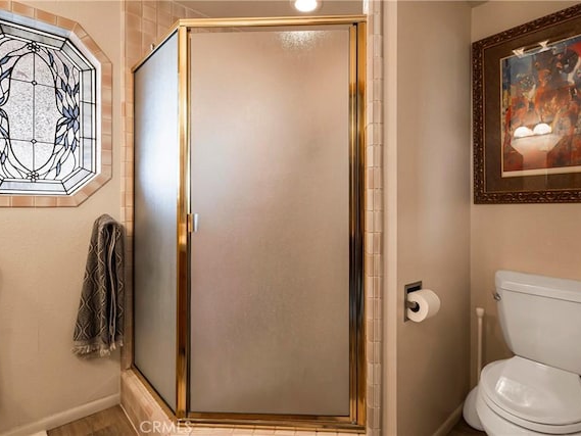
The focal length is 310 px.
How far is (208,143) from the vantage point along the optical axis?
134 centimetres

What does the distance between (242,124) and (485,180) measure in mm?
1377

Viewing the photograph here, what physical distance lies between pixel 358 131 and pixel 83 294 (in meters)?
1.56

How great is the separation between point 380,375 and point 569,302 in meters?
0.86

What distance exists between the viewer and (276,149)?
1291 millimetres

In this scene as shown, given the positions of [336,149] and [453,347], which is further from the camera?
[453,347]

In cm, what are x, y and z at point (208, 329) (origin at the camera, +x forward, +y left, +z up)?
(135, 35, -48)

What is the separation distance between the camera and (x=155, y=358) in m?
1.57

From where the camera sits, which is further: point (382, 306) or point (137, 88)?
point (137, 88)

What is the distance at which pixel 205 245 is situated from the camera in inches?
53.1

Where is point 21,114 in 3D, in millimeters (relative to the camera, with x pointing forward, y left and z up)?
(1528, 1279, 492)

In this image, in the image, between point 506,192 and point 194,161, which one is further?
point 506,192

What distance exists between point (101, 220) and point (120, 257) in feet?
0.72

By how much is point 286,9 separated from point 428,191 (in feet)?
4.72

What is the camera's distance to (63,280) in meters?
1.63

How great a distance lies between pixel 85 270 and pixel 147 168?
0.63 metres

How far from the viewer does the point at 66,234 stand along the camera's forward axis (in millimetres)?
1633

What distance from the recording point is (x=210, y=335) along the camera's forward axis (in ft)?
4.43

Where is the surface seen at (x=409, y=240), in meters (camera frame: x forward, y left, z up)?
(1.32, -0.51, -0.10)

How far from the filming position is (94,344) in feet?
5.39

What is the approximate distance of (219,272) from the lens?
4.41ft
